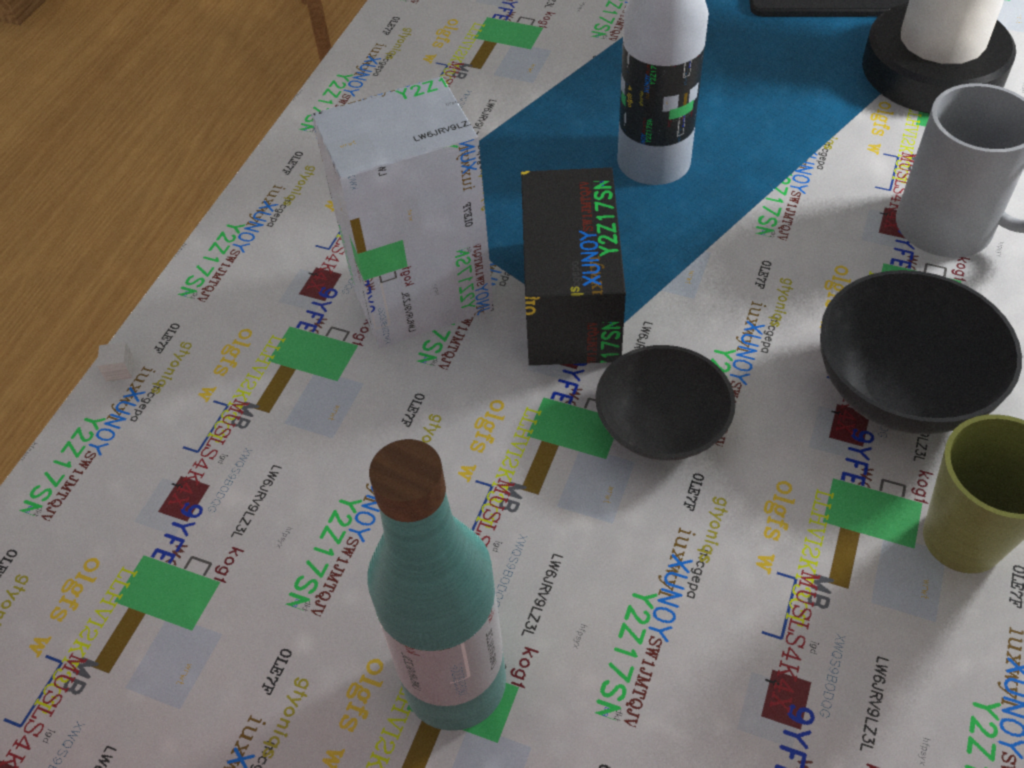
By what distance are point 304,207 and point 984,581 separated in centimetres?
56.7

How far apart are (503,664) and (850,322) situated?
34.1 centimetres

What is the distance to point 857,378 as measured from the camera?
730 millimetres

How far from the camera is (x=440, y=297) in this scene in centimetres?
75.3

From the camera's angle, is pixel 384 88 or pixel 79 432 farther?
pixel 384 88

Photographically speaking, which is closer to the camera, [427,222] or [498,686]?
[498,686]

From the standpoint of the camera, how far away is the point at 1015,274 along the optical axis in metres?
0.785

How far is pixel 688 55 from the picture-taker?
0.763 m

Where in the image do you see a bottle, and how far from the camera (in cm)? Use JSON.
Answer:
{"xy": [434, 592], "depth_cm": 47.9}

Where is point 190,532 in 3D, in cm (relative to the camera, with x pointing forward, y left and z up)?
(68.6, 20.7, -9.6)

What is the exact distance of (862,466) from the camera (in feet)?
2.275

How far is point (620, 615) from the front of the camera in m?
0.639

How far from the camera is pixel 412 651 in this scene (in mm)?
515

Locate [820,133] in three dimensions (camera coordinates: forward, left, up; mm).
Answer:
(886, -257, 209)

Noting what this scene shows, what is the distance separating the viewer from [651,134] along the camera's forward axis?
2.681 feet

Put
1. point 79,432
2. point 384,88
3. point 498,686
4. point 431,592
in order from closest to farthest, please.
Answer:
point 431,592, point 498,686, point 79,432, point 384,88

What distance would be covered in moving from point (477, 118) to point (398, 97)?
24.5 cm

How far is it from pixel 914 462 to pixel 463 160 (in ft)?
1.150
